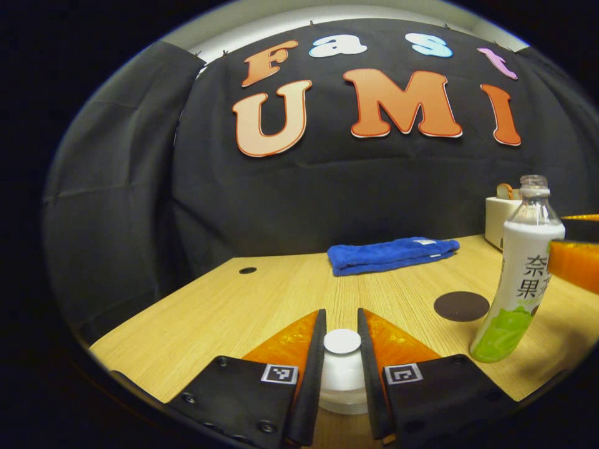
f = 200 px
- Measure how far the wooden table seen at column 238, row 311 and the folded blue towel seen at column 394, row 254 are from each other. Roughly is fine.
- 428 millimetres
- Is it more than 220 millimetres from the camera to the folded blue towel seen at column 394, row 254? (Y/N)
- Y
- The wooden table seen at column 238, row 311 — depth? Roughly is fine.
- 376 millimetres
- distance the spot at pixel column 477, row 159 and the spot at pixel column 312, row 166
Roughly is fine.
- 568 millimetres
